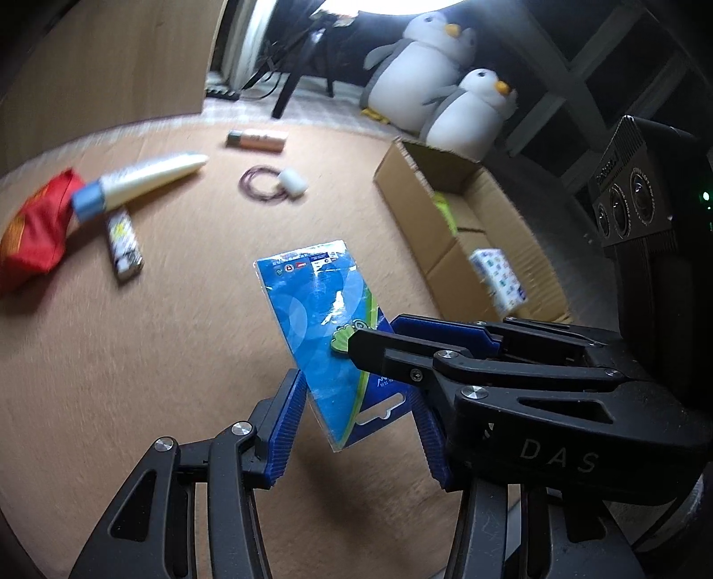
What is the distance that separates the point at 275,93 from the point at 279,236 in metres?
0.356

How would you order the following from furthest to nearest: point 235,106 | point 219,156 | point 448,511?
point 235,106 > point 219,156 > point 448,511

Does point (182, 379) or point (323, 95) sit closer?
point (182, 379)

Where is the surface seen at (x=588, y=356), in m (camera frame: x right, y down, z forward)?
(0.096, 0.022, 0.083)

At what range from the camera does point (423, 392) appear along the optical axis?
0.092m

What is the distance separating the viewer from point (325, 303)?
145mm

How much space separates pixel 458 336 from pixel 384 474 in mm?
117

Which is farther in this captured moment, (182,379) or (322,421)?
(182,379)

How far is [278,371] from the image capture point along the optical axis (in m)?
0.176

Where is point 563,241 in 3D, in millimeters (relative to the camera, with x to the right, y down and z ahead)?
(571, -175, 596)

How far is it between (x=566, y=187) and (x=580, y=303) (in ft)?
3.888

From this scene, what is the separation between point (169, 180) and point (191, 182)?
0.027m

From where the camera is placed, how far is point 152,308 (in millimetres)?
156

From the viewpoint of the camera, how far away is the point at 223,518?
4.1cm

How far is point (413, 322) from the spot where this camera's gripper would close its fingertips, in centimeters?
4.0

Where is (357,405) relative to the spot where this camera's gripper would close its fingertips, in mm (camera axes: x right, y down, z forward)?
(0, 15, -4)

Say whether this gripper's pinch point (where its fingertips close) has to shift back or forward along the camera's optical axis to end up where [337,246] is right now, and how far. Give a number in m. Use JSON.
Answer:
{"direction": "forward", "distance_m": 0.032}

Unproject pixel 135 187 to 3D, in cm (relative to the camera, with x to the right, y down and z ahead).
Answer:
(-19.1, -10.0, 16.0)

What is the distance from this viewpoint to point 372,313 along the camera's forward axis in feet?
0.494

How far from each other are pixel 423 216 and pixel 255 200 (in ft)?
0.535

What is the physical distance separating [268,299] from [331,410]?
65 millimetres

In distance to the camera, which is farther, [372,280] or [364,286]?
[372,280]

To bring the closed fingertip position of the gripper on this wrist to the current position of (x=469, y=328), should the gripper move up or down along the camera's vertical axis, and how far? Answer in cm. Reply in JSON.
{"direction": "up", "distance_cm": 2.3}

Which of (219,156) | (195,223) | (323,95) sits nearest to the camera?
(195,223)

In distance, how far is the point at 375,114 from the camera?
1.440 ft

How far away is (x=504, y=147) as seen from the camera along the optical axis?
77.3 cm

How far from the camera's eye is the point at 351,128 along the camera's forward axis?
0.385 m
